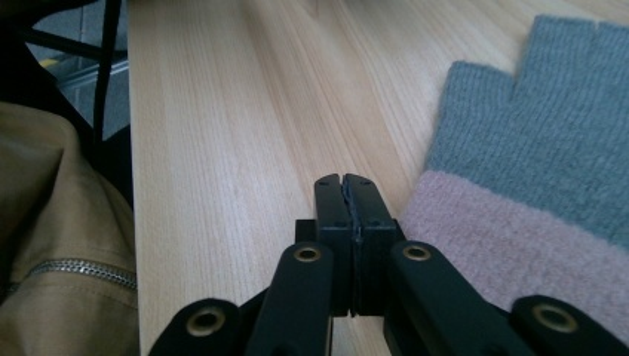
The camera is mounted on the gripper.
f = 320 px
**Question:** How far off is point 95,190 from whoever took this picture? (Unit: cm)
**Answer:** 19.9

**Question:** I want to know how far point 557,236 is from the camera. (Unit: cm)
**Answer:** 10.8

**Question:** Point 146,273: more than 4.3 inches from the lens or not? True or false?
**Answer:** true

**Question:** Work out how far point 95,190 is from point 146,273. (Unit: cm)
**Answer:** 9.2

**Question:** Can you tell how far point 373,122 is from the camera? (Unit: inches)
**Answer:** 6.1

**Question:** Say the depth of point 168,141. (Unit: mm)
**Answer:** 173

